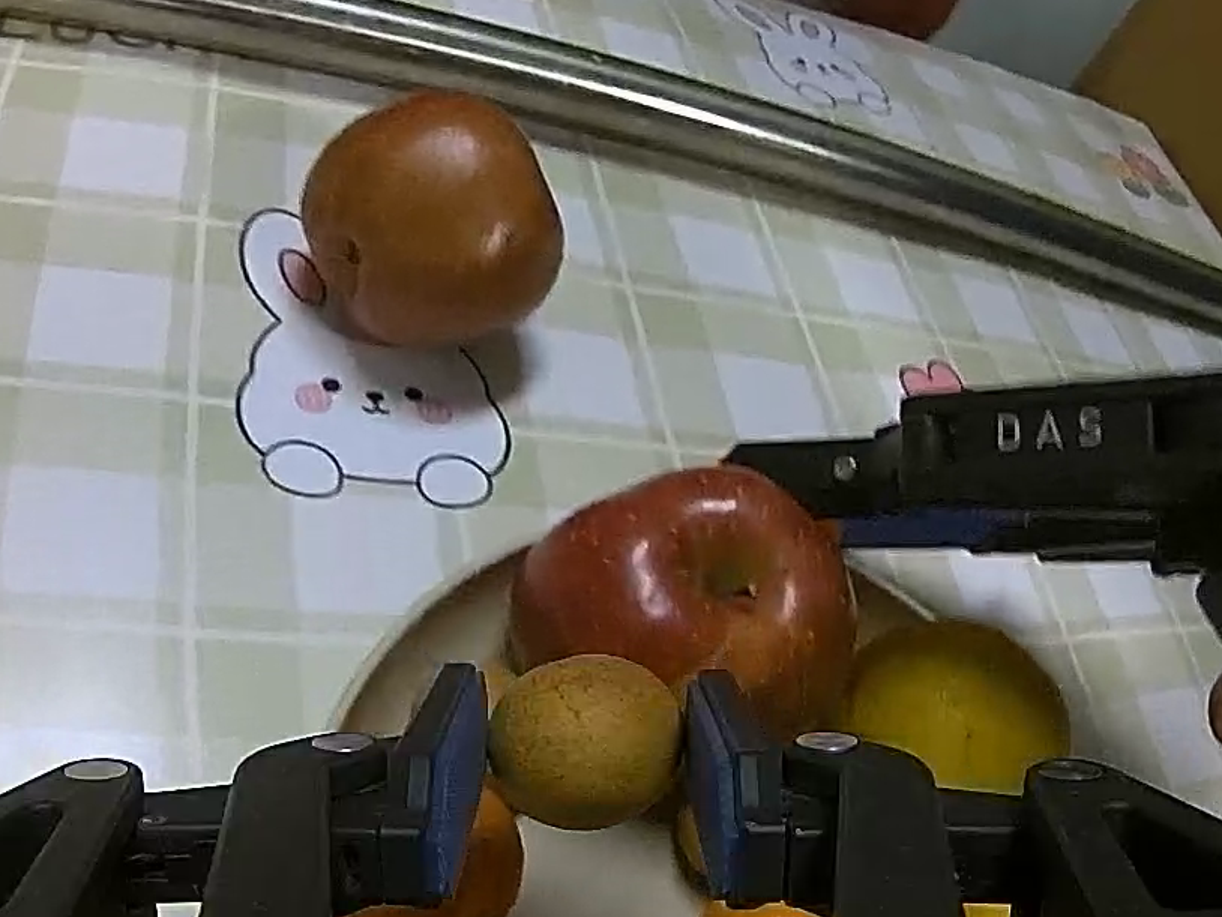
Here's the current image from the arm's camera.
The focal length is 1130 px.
Starting at the middle of the photo, does the path to the yellow lemon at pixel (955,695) head away from or towards the left border?
=> away from
If a pointer landed on the brown round fruit at pixel (430,213) when it was meant for the yellow lemon, which direction would correct it, left or right?
=> right
If a waterline drawn on the image rose steadily from its bottom edge, which of the yellow lemon or the brown round fruit at pixel (430,213) would it reach first?
=> the yellow lemon
Suppose the red apple leans over sideways onto the brown round fruit at pixel (430,213). Which side of the red apple should be propped, left or right, camera's view?
=> left
Cropping away the upper part of the picture bit by bit, which of the brown round fruit at pixel (430,213) or the yellow lemon is the last to remain?
=> the yellow lemon
